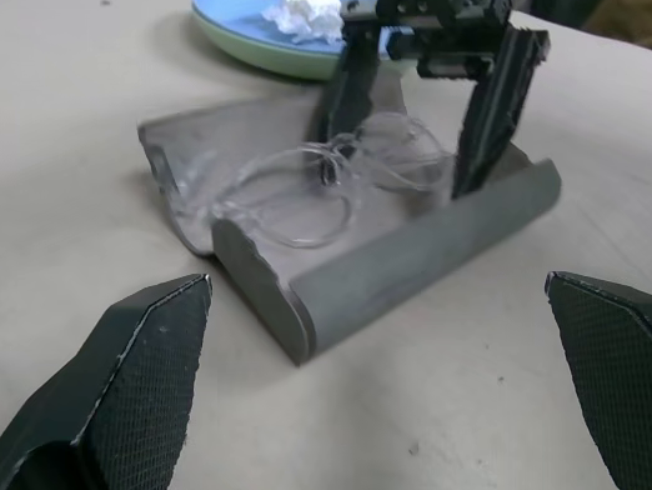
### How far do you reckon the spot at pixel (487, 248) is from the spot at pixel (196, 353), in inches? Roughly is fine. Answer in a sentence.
The straight-line distance between the spot at pixel (487, 248) and the spot at pixel (196, 353) is 6 inches.

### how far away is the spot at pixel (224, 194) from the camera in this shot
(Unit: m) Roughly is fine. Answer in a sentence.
The distance from the camera to the spot at pixel (224, 194) is 0.21 meters.

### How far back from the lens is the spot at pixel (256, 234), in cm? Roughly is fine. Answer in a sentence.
Measured from the camera, the spot at pixel (256, 234) is 20 centimeters away.

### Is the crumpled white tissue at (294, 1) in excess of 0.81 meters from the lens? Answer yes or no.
No

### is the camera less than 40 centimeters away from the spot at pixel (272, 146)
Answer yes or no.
Yes

